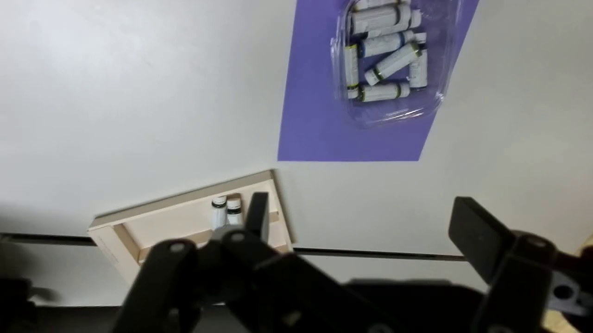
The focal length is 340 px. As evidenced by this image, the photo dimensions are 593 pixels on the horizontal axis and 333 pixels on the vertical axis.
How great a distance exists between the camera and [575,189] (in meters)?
0.755

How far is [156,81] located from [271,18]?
0.540ft

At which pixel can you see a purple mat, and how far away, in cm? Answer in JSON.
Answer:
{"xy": [315, 129], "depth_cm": 52.3}

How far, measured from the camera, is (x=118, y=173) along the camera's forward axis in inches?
19.27

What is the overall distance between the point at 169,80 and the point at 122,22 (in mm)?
80

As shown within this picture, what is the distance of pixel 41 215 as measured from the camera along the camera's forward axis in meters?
0.498

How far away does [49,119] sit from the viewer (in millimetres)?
426

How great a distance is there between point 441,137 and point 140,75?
477 millimetres

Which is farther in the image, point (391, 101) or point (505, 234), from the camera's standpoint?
point (391, 101)

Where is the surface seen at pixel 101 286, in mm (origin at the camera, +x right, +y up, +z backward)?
(-347, -209, -599)

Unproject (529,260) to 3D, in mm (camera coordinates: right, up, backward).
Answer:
(66, -27, -97)

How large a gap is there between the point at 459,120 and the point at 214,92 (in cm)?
40.4

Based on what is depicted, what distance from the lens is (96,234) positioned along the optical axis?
507mm

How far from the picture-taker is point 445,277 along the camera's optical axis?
0.825m

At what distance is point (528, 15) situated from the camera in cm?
49.7

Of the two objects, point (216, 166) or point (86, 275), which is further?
point (86, 275)

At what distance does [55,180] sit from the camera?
1.550 feet

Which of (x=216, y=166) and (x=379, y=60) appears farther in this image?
(x=216, y=166)
